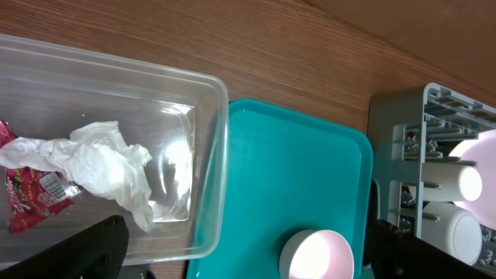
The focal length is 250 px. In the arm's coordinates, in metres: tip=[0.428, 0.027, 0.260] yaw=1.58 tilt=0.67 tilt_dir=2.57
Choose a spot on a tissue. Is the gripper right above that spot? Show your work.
Tissue: at (94, 158)
Going straight down, the gripper lands at: (169, 181)
Offset right in the picture ~ -0.082 m
Offset up in the picture ~ 0.029 m
Picture right, in the arm's axes = (cos(yaw), sin(yaw)) = (cos(1.58), sin(1.58)) = (-0.009, 1.000)
Picture up, in the arm's axes = (-sin(yaw), cos(yaw)) = (-1.000, -0.009)
Move = offset right * picture right + offset up * picture up = -0.082 * (-0.009, 1.000) + 0.029 * (-1.000, -0.009) = (-0.028, -0.082) m
Target = tip + move = (0.428, 0.027) + (-0.028, -0.082) = (0.400, -0.055) m
Length of the move = sqrt((-0.028)**2 + (-0.082)**2) = 0.087 m
Lined up (within 0.02 m)? 0.087 >= 0.02, so no
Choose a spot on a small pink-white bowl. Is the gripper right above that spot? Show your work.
Small pink-white bowl: at (318, 254)
Going straight down, the gripper lands at: (169, 181)
Offset right in the picture ~ 0.240 m
Offset up in the picture ~ -0.124 m
Picture right, in the arm's axes = (cos(yaw), sin(yaw)) = (cos(1.58), sin(1.58)) = (-0.009, 1.000)
Picture up, in the arm's axes = (-sin(yaw), cos(yaw)) = (-1.000, -0.009)
Move = offset right * picture right + offset up * picture up = 0.240 * (-0.009, 1.000) + (-0.124) * (-1.000, -0.009) = (0.122, 0.241) m
Target = tip + move = (0.428, 0.027) + (0.122, 0.241) = (0.550, 0.268) m
Length of the move = sqrt(0.122**2 + 0.241**2) = 0.270 m
Lined up (within 0.02 m)? 0.270 >= 0.02, so no
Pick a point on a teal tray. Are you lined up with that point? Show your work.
Teal tray: at (300, 157)
Going straight down, the gripper lands at: (169, 181)
Offset right in the picture ~ 0.207 m
Offset up in the picture ~ 0.036 m
Picture right, in the arm's axes = (cos(yaw), sin(yaw)) = (cos(1.58), sin(1.58)) = (-0.009, 1.000)
Picture up, in the arm's axes = (-sin(yaw), cos(yaw)) = (-1.000, -0.009)
Move = offset right * picture right + offset up * picture up = 0.207 * (-0.009, 1.000) + 0.036 * (-1.000, -0.009) = (-0.038, 0.207) m
Target = tip + move = (0.428, 0.027) + (-0.038, 0.207) = (0.390, 0.234) m
Length of the move = sqrt((-0.038)**2 + 0.207**2) = 0.210 m
Lined up (within 0.02 m)? 0.210 >= 0.02, so no
